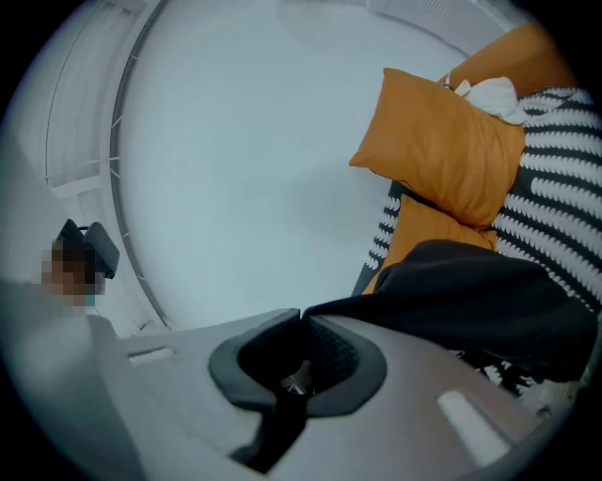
For the pale wall at x=245, y=170 and pixel x=329, y=271, which is farther from the camera?
Pixel x=329, y=271.
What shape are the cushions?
They are roughly square with pointed corners.
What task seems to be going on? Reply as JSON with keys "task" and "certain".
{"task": "unclear, possibly handling or tidying items on a bed or sofa", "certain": false}
Range to pixel x=346, y=281? (Unit: centimeters) Round it.
75 cm.
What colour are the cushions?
The cushions are orange-brown.
What's the range from the camera to pixel x=300, y=247? (Unit: centimeters) Round it.
71 cm.
